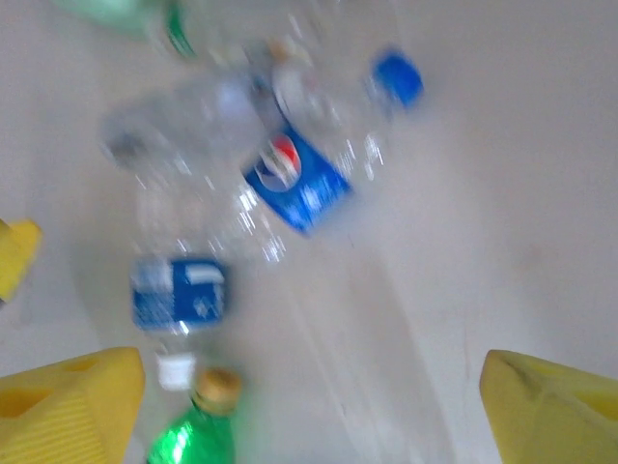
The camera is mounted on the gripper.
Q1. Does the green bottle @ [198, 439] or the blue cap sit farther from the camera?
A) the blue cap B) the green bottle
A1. B

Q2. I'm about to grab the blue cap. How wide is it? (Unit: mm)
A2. 21 mm

